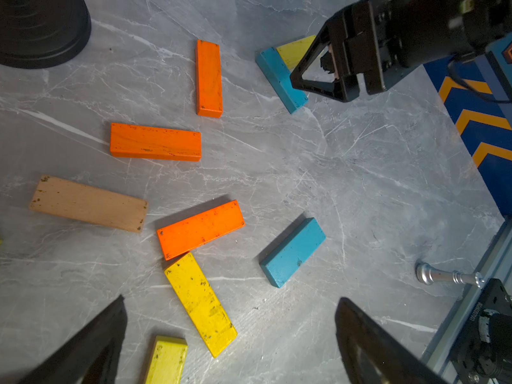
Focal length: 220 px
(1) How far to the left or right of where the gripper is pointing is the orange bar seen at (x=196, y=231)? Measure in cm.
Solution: Probably 3.8 cm to the left.
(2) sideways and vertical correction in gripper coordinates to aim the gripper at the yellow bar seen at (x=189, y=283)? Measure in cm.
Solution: Move the gripper 4.2 cm to the left and 8.1 cm down.
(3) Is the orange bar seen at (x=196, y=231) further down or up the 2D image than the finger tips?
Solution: In the 2D image, the orange bar seen at (x=196, y=231) appears further up.
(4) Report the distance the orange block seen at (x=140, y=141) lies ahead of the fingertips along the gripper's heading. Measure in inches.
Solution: 5.9 in more.
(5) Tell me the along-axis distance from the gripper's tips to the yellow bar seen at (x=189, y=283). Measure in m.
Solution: 0.083 m in the pointing direction.
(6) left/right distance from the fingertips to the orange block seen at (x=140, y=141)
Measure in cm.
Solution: Close to 9.3 cm to the left.
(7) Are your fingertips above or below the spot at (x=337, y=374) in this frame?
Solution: The fingertips appear above the spot at (x=337, y=374) in the frame.
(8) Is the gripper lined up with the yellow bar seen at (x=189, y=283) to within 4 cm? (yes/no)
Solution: No.
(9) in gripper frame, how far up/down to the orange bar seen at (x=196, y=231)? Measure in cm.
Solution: It's 4.7 cm down in the gripper's frame.
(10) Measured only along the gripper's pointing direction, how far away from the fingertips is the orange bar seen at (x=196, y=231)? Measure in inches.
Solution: 4.5 in from the fingertips.
